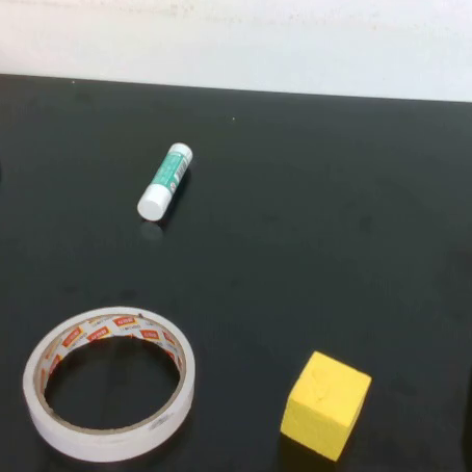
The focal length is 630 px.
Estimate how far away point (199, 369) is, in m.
0.39
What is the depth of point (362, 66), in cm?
67.0
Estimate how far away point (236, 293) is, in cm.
43.8
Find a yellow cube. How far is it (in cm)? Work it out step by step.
Position in the image: (324, 403)
Opposite edges: (304, 446), (344, 364)
Size in pixels = √((344 - 304)² + (446 - 364)²) = 91 px
Real size ≈ 5.0 cm
Distance from the camera = focal length × real size / size in pixels = 630 × 5.0 / 91 = 34.6 cm
